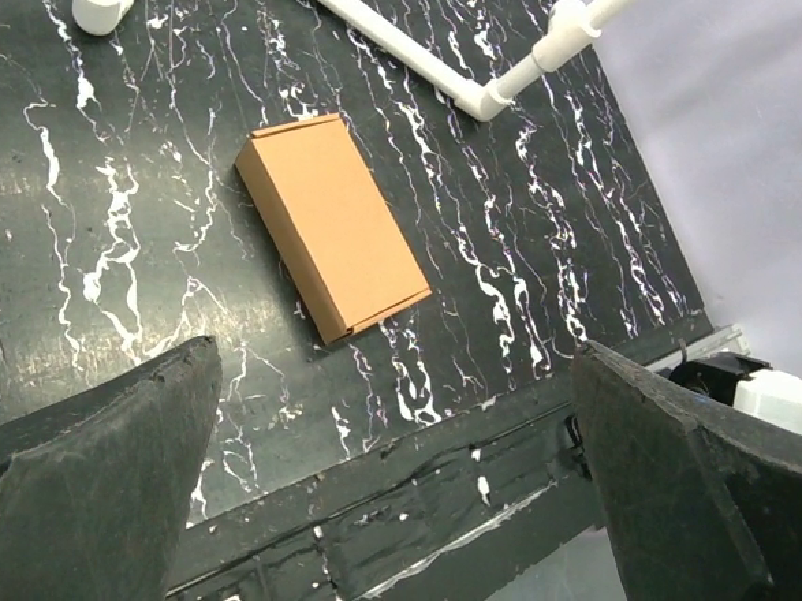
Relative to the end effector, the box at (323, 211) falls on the left.
